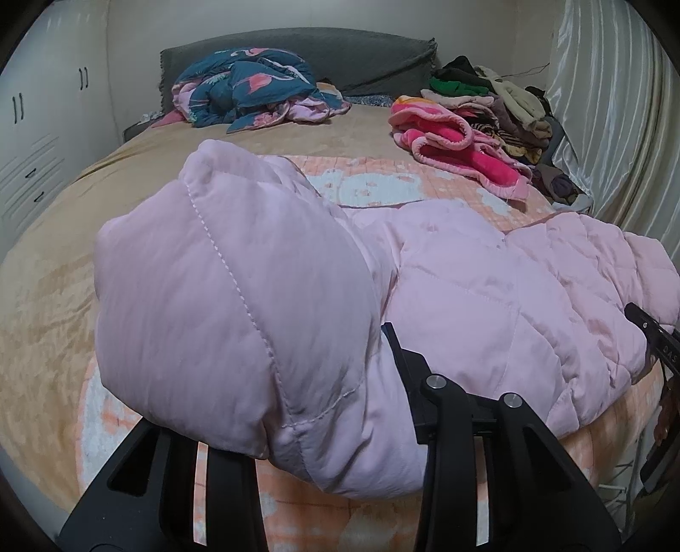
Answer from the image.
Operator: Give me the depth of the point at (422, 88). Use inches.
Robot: It's roughly 62.4 in from the lens.
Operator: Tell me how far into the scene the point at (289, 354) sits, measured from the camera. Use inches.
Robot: Somewhere near 2.5 in.
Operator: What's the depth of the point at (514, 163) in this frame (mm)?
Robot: Estimated at 707 mm.
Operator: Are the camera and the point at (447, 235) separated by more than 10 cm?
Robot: Yes.
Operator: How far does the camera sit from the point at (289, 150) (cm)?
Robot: Depth: 71.1 cm.
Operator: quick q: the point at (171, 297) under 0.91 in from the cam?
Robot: No.
